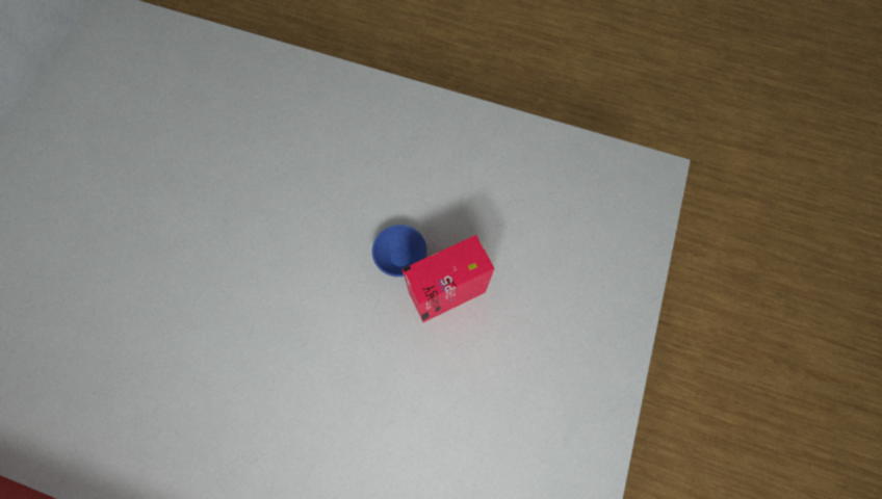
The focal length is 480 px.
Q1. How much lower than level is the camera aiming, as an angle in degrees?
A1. 71

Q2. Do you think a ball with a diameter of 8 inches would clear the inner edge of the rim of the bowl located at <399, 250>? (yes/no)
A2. no

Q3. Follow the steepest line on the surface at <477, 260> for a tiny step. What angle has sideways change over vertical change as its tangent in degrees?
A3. 90

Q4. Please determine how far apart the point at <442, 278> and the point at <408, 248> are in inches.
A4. 8

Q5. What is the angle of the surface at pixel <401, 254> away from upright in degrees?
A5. 90

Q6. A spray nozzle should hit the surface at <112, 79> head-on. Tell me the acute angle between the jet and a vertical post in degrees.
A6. 0

